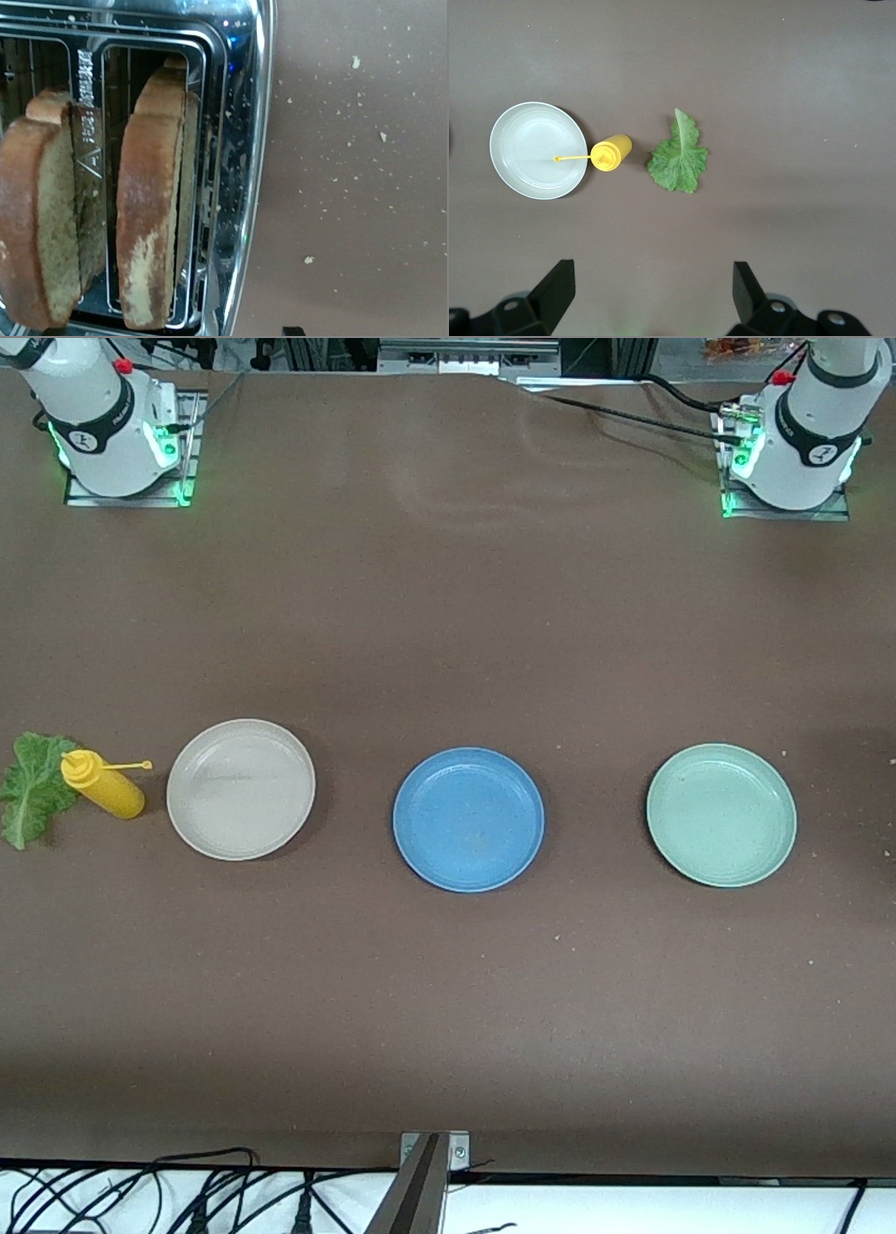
camera range to the toaster located at (242,136): 0.175 metres
the spot at (88,9) or the spot at (370,68) in front: the spot at (88,9)
the spot at (61,243) camera depth: 0.178 metres
lens-to-spot at (299,176) distance: 0.370 metres
depth diff the spot at (388,313) - the spot at (17,282): 0.254 metres
the spot at (178,296) camera depth: 0.210 metres
Euclidean distance the toaster located at (242,136) to the spot at (388,313): 0.322 metres
